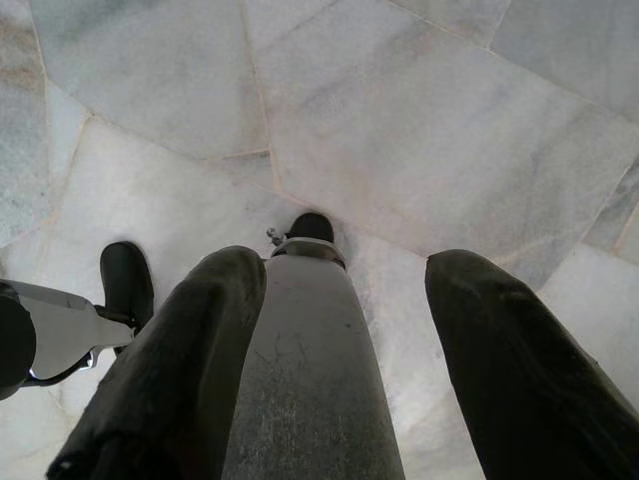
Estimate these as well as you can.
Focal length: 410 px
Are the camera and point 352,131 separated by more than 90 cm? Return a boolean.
false
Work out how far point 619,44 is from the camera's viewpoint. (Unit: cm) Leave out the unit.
62
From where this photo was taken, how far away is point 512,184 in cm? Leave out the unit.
64
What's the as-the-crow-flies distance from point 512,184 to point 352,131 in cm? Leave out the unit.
27
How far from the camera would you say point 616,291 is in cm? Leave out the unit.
65
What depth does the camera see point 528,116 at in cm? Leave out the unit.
63
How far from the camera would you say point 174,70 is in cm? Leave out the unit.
61
